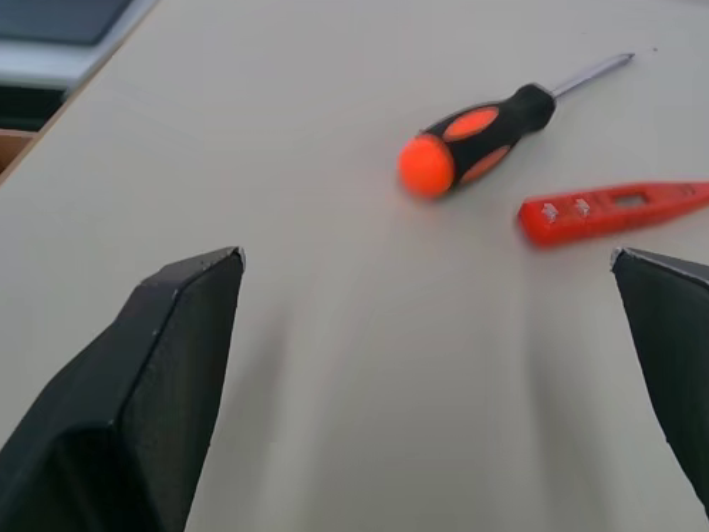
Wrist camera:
By my estimate, the surface at (407, 235) is 0.192 meters from the camera.
How much farther the surface at (68, 134) is than the surface at (235, 471) from the camera: 0.078 meters.
The picture puts the surface at (519, 142) at a depth of 0.228 meters.
